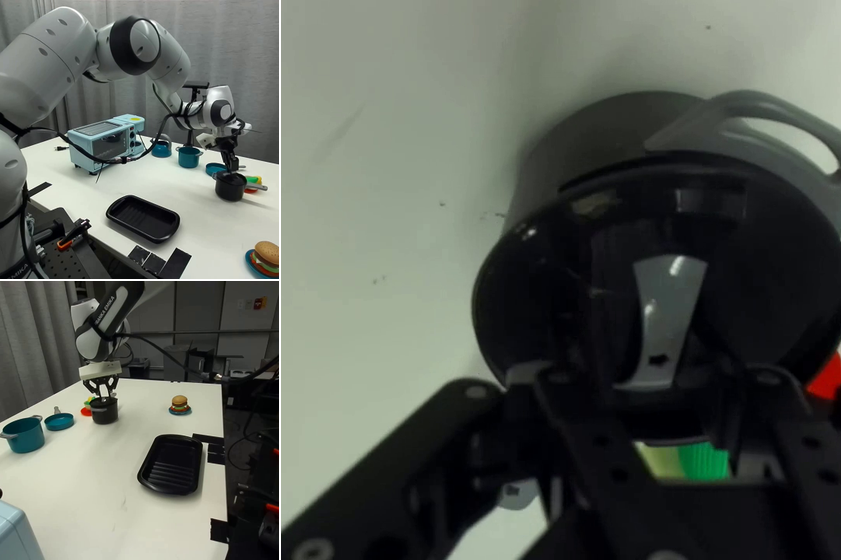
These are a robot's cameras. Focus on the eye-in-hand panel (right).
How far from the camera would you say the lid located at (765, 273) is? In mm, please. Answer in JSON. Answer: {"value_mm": 161}
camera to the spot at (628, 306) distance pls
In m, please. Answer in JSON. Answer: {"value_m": 0.162}
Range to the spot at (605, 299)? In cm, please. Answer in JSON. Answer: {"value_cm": 16.1}
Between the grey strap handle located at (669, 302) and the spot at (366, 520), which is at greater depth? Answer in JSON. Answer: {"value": "grey strap handle located at (669, 302)"}
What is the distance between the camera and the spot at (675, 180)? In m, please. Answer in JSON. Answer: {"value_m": 0.149}
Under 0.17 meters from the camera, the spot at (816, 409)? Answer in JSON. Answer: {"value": true}
